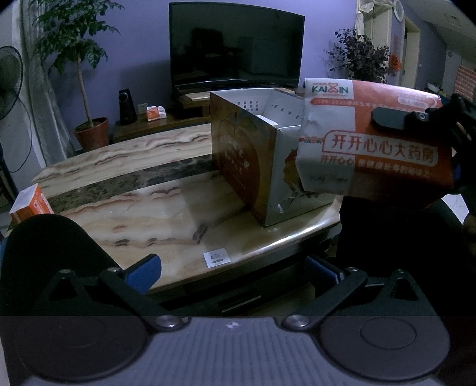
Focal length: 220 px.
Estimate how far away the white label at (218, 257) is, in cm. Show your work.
Real size ≈ 4.4 cm
Opposite edges: (205, 261), (228, 255)
Apparent size = √((228 - 205)² + (261 - 255)²) = 24 px
Distance = focal length × real size / apparent size = 220 × 4.4 / 24 = 40.3 cm
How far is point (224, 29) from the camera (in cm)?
119.4
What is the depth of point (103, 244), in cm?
42.2
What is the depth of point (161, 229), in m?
0.464
